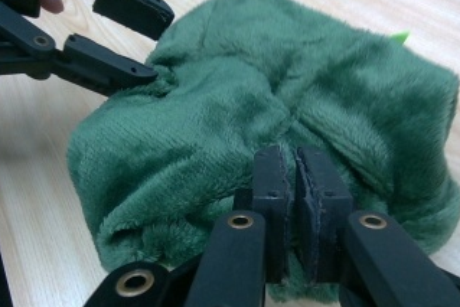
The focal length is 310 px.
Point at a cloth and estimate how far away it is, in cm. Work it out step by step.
Pixel: (267, 101)
Edge pixels: (72, 135), (455, 114)
Size in the image = √((455 − 72)² + (135 − 114)²) = 384 px
Real size ≈ 14.4 cm
Distance = focal length × real size / size in the image = 310 × 14.4 / 384 = 11.6 cm
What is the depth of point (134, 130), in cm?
10.2
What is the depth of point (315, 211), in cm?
7.6
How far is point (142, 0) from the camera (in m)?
0.171
